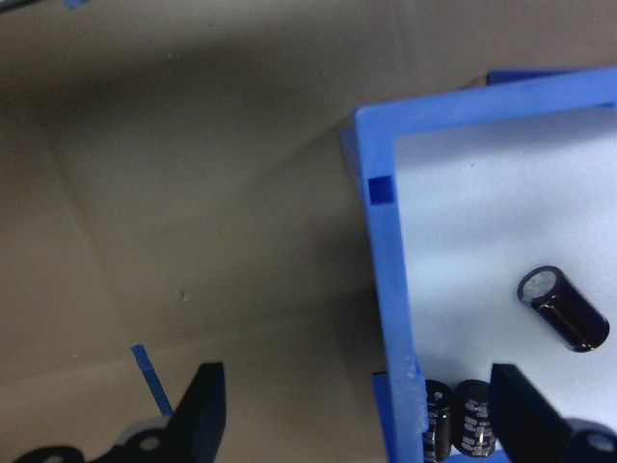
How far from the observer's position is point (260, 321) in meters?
0.324

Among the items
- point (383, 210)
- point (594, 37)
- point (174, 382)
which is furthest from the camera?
point (174, 382)

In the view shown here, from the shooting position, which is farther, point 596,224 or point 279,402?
point 279,402

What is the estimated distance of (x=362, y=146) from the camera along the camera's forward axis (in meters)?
0.150

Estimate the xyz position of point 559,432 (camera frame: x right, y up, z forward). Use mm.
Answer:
(58, -47, 104)

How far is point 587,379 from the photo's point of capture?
1.046 feet

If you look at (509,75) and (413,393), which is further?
(509,75)

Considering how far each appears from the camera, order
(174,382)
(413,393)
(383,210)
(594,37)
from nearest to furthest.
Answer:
(383,210)
(413,393)
(594,37)
(174,382)

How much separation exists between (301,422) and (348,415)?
1.49 inches

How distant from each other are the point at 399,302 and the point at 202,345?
198 mm

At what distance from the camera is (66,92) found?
0.902ft

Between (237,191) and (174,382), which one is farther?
(174,382)

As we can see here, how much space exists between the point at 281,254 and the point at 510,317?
0.163m

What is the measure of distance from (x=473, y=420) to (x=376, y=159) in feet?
0.719

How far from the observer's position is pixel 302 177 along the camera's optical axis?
0.290m

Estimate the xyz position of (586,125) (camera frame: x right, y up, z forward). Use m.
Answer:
(0.164, 0.064, 0.267)

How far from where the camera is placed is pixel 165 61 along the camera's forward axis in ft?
0.884

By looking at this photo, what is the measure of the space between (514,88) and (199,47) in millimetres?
192

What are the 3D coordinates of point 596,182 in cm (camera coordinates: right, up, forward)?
(17.4, 3.0, 27.3)

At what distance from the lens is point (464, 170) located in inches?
10.92

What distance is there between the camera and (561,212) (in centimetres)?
27.9

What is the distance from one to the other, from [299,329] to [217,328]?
0.060 meters

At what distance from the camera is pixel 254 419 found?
0.352 m
